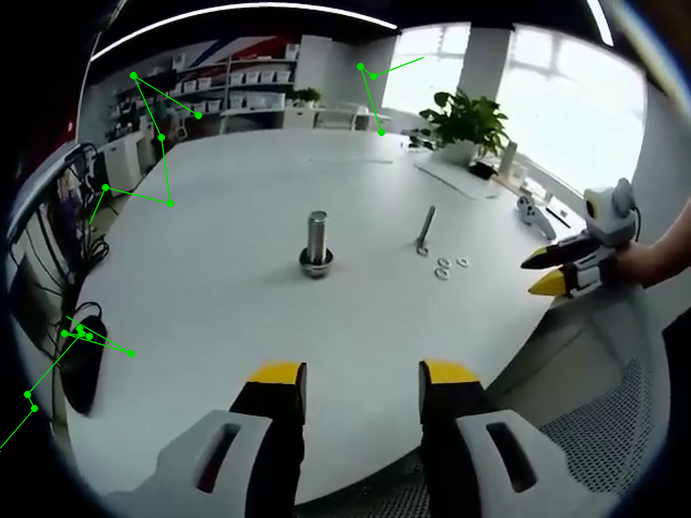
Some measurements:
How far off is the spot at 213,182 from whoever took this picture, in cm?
About 38.6cm.
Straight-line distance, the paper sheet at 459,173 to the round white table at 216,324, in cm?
About 86.9cm.
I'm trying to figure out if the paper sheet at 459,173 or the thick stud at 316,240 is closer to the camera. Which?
The thick stud.
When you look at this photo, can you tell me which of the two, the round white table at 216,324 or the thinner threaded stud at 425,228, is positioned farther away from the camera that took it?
The thinner threaded stud.
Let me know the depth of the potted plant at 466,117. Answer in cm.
About 75.5cm.
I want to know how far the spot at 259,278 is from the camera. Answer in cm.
About 22.7cm.
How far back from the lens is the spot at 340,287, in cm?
About 23.8cm.
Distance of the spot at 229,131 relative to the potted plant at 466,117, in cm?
About 467.9cm.
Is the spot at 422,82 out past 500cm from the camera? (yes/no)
No.
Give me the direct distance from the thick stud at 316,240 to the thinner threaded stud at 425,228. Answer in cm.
About 16.3cm.
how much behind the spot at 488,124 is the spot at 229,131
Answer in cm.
About 283.9cm.
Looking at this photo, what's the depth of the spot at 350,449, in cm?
About 12.1cm.
